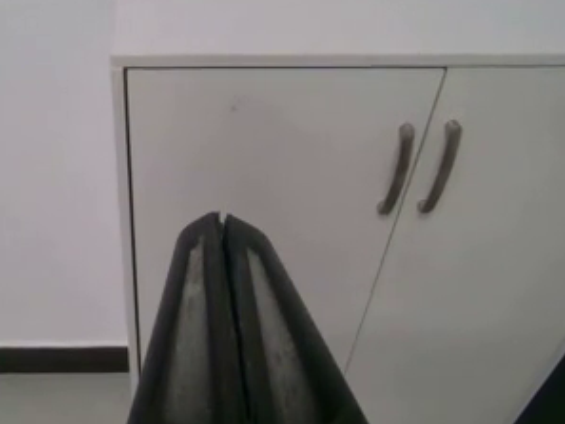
### The handles near (446, 168) is less than 40cm from camera, true? (yes/no)
No

### Which is closer: the cabinet near (326, 198), the spot at (468, 373)?
The cabinet near (326, 198)

### Estimate how far from the lens the spot at (130, 200) is. (in centimeters)
Approx. 46.5cm

